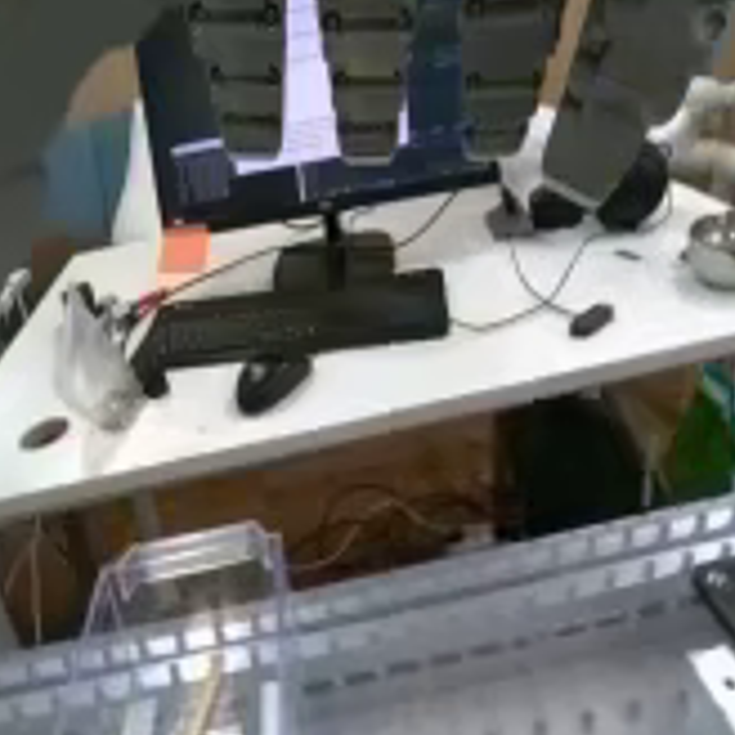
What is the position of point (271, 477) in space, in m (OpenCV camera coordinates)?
(-0.305, 0.261, 1.914)

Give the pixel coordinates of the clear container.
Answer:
[190, 553]

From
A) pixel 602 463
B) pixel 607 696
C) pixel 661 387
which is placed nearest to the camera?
pixel 607 696

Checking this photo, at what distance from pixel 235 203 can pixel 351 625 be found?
0.708 m

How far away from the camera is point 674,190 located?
1115 millimetres

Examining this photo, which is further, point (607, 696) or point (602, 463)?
point (602, 463)

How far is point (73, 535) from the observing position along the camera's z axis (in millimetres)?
1610

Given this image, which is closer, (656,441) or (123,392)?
(123,392)

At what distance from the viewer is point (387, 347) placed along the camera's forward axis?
2.638 feet

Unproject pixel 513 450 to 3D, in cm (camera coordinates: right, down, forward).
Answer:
(24.9, 10.9, 107.7)

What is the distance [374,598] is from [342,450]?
1.574 metres

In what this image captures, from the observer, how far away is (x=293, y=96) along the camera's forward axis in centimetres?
94.9

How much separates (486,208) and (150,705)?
965 mm

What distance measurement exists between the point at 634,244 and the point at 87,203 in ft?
6.626

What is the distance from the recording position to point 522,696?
331mm

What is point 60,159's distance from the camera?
2.236 m

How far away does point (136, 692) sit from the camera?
0.352 m

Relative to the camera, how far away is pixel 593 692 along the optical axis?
328mm
